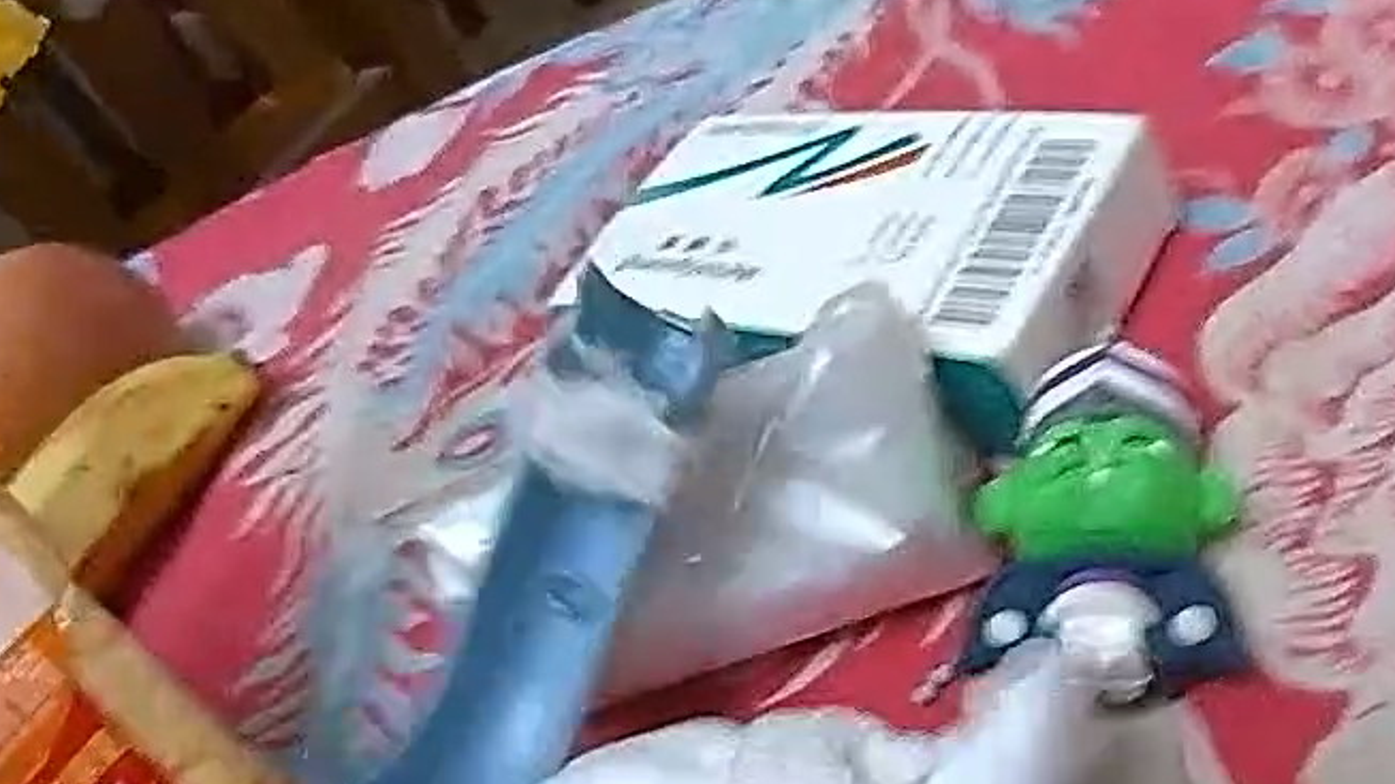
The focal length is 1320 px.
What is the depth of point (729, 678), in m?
0.171
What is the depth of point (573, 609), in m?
0.140
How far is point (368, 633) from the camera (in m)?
0.214
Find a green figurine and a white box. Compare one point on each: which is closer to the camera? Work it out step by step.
Green figurine: pixel (1111, 500), depth: about 14.1 cm
White box: pixel (1015, 229), depth: about 17.3 cm
Depths: 14.1 < 17.3
Closer: green figurine
